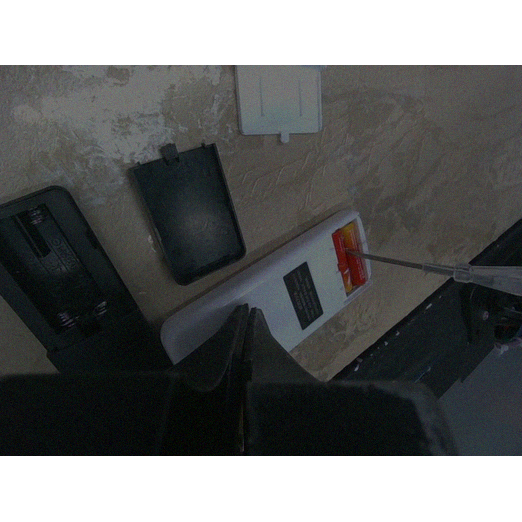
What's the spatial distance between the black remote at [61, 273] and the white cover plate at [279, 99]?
126 mm
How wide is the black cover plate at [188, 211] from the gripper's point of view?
39 mm
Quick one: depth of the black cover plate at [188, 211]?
144 mm
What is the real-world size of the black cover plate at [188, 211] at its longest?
61 mm
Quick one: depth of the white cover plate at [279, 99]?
158 mm
